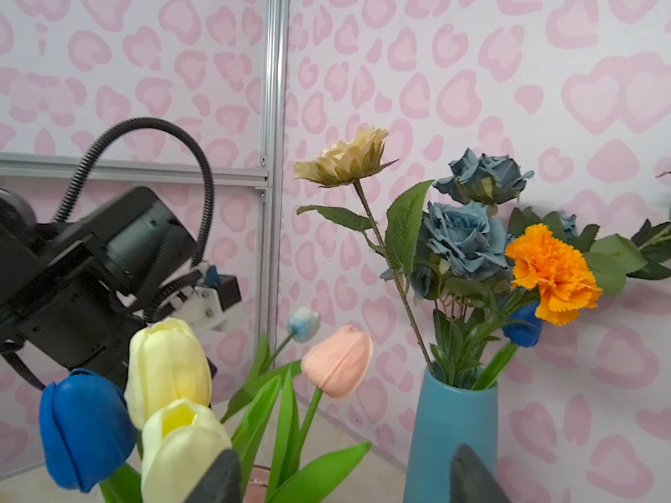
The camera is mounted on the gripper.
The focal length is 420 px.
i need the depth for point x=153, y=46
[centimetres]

68.8

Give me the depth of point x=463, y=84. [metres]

0.561

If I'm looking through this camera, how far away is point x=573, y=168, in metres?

0.468

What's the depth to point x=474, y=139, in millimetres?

554

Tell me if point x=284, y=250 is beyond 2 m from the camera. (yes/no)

no

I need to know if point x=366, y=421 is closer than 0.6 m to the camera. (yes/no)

no

